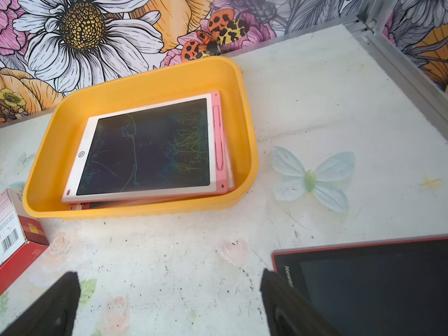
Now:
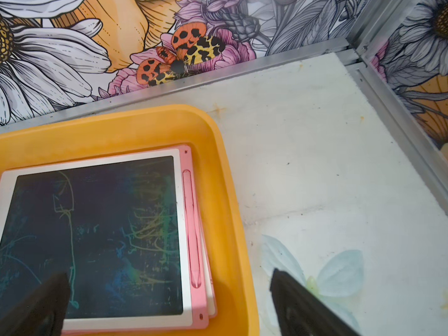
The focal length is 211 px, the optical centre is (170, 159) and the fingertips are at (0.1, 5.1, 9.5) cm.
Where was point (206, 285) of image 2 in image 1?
[226, 169]
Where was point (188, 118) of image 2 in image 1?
[218, 68]
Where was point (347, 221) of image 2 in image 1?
[344, 134]
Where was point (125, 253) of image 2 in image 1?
[170, 154]
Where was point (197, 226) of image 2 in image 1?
[222, 137]
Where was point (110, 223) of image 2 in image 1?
[161, 139]
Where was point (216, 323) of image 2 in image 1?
[233, 190]
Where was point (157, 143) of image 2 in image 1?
[195, 92]
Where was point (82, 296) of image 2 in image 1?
[141, 179]
